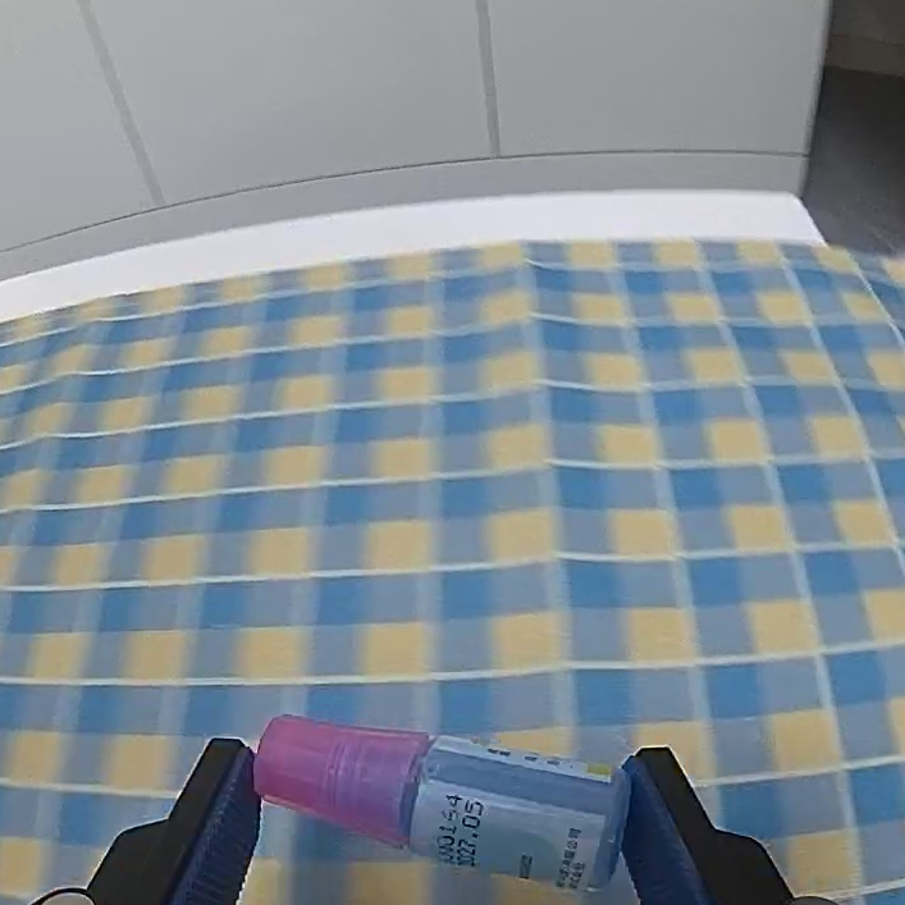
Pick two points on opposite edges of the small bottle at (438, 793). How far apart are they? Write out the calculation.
Physical span ≈ 2.0 cm
Opposite edges: (426, 858), (450, 736)
Apparent span = √((450 - 426)² + (858 - 736)²) = 124 px
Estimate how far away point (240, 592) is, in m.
0.19
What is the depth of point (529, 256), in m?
0.24
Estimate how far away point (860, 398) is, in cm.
19.6
